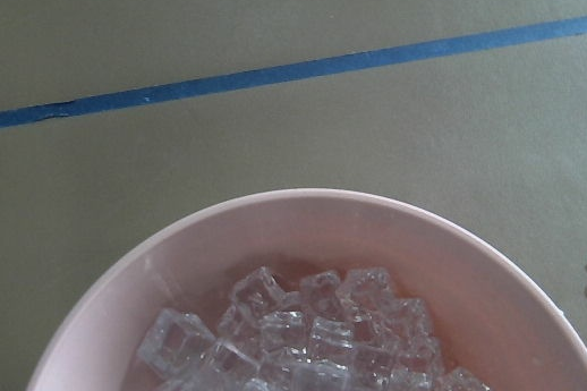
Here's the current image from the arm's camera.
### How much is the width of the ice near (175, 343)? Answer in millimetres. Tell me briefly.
Best guess: 30 millimetres.

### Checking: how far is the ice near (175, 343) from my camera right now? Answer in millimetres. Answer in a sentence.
The depth is 234 millimetres.

